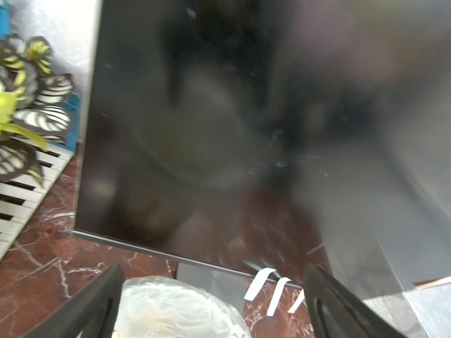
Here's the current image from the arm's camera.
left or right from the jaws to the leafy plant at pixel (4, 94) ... left
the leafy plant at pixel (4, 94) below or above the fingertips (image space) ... above
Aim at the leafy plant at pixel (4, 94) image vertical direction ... up
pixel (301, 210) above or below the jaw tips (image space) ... above
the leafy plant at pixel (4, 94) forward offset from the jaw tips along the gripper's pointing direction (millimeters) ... 147
